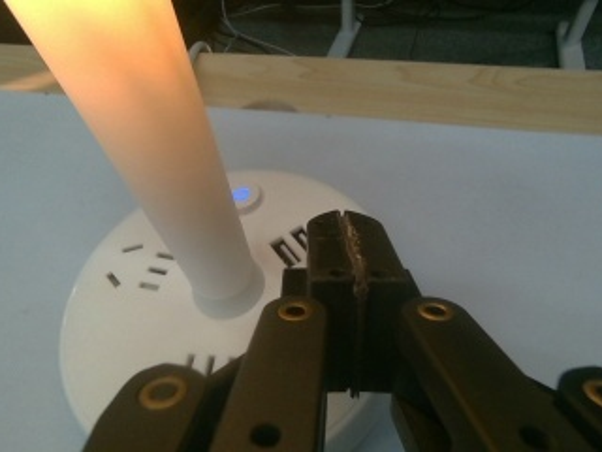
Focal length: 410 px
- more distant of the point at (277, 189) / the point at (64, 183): point at (64, 183)
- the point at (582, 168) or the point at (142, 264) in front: point at (142, 264)
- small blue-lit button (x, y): (243, 194)
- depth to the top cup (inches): No top cup visible
